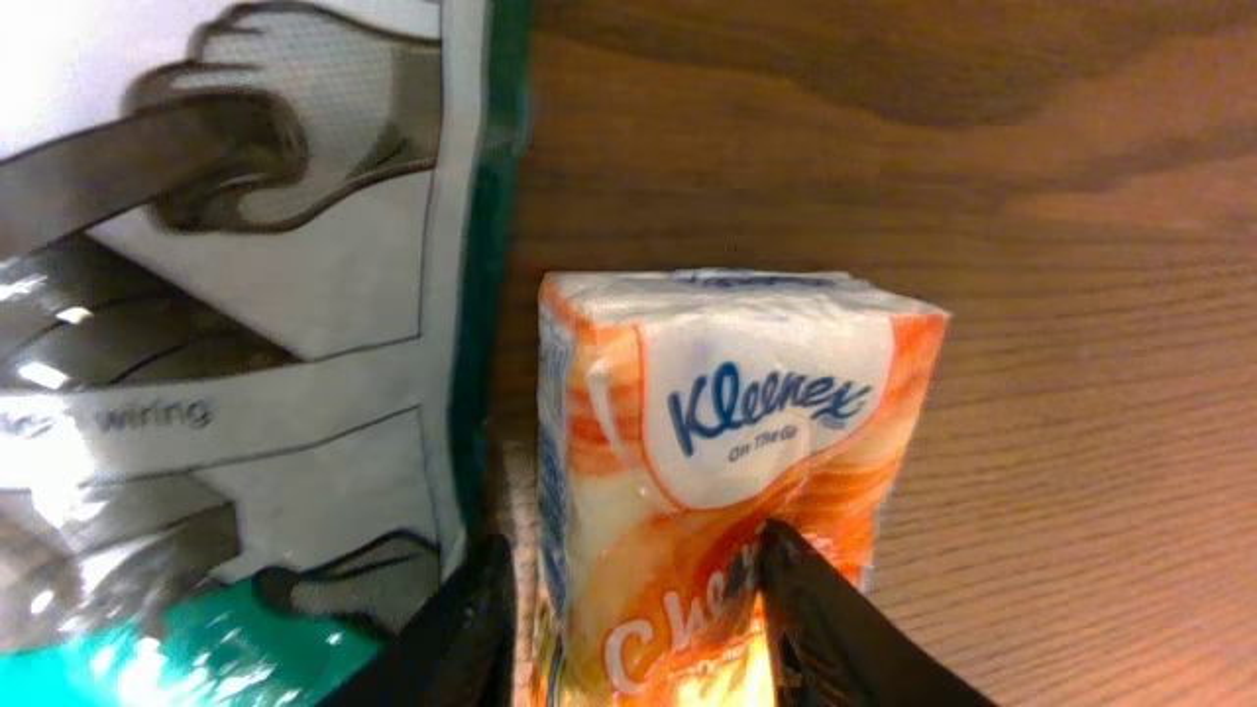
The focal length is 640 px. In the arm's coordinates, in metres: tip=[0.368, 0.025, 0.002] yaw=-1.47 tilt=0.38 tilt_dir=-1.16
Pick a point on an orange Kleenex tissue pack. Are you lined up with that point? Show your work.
Orange Kleenex tissue pack: pixel (727, 452)
Spot straight below the gripper: (620, 584)
Gap right in the image: about 0.008 m
Gap up in the image: about 0.027 m
Image right, in the arm's axes = (cos(yaw), sin(yaw)) = (cos(-1.47), sin(-1.47)) = (0.101, -0.995)
Image up, in the arm's axes = (-sin(yaw), cos(yaw)) = (0.995, 0.101)
Move = gap right * image right + gap up * image up = 0.008 * (0.101, -0.995) + 0.027 * (0.995, 0.101) = (0.028, -0.005) m
New position = tip + move = (0.368, 0.025) + (0.028, -0.005) = (0.396, 0.020) m
Distance to move = sqrt(0.028^2 + (-0.005)^2) = 0.028 m
Lined up (within 0.02 m)? 0.028 >= 0.02, so no
